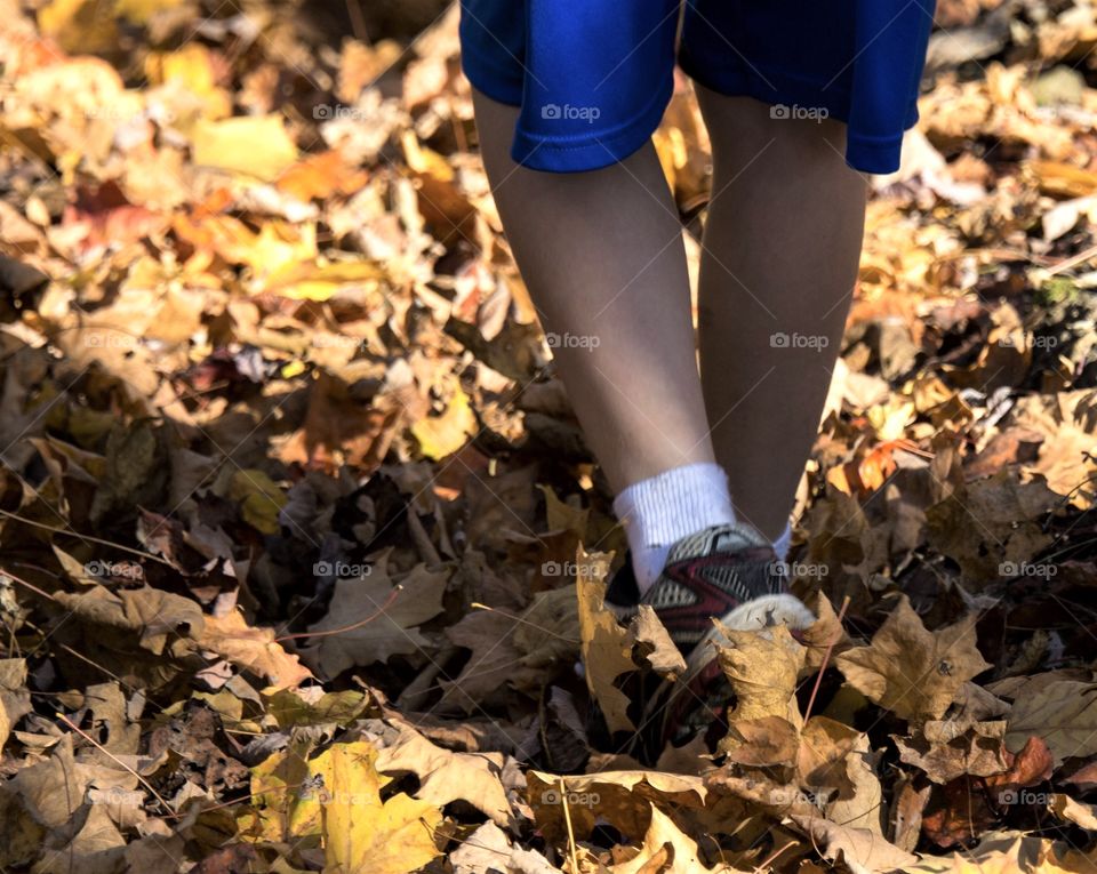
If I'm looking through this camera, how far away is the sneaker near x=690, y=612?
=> 1.22 meters
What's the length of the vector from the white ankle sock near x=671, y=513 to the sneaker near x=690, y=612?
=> 0.06 meters
